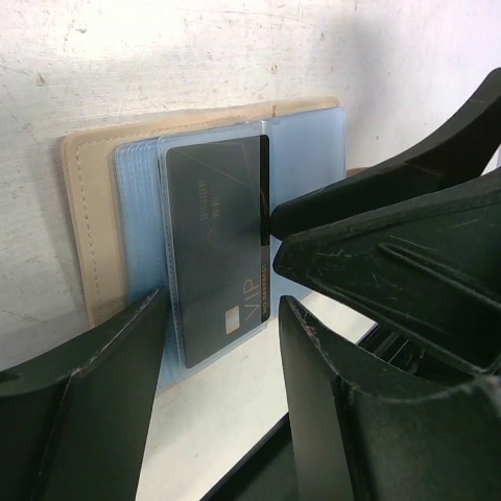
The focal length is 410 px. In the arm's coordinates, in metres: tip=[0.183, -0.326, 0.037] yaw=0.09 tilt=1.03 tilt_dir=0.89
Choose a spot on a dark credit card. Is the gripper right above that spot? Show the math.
Dark credit card: at (218, 180)
Where the gripper would land: (193, 294)
Offset right in the picture ≈ 0.011 m
Offset up in the picture ≈ 0.042 m
Picture right, in the arm's axes = (cos(yaw), sin(yaw)) = (cos(0.09), sin(0.09)) = (0.996, 0.090)
Picture up, in the arm's axes = (-sin(yaw), cos(yaw)) = (-0.090, 0.996)
Move = offset right × picture right + offset up × picture up = 0.011 × (0.996, 0.090) + 0.042 × (-0.090, 0.996) = (0.007, 0.043) m
New position = tip + move = (0.183, -0.326) + (0.007, 0.043) = (0.190, -0.283) m
Length of the move = √(0.007² + 0.043²) = 0.044 m
Lined up (within 0.02 m)? 0.044 ≥ 0.02, so no
